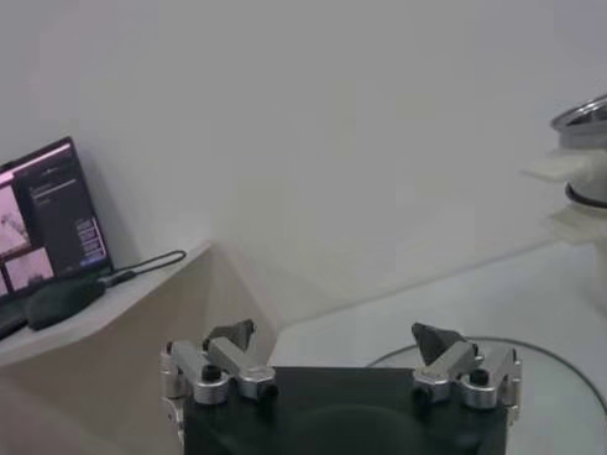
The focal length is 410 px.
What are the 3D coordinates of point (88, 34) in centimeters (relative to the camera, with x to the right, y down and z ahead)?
(-36.6, -32.9, 70.1)

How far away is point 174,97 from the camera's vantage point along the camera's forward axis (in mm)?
699

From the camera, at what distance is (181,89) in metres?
0.694

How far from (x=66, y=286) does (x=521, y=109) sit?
68.7cm

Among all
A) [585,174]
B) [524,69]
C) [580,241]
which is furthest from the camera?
[524,69]

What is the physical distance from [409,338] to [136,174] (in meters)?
0.543

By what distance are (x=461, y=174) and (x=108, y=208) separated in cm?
63.1

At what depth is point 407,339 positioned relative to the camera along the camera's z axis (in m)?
0.552

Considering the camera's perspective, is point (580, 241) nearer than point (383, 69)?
Yes

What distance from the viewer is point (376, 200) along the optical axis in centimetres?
68.0

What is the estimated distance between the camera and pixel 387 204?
67.8 centimetres

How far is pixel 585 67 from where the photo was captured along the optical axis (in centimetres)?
58.4

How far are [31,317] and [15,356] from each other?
0.158ft

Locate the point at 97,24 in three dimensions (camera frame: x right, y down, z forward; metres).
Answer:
(-0.348, -0.343, 0.695)

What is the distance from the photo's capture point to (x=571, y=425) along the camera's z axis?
1.075 feet

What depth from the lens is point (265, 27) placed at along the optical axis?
649 mm

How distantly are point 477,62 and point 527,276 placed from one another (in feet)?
1.080

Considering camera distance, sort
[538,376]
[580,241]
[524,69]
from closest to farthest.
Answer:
[580,241] < [538,376] < [524,69]

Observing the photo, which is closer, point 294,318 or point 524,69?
point 524,69

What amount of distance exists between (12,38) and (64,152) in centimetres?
21.4

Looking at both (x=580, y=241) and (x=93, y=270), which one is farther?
(x=93, y=270)

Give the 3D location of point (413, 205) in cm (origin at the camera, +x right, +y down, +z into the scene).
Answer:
(18.3, -3.6, 67.1)

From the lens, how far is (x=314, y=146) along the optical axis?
677mm
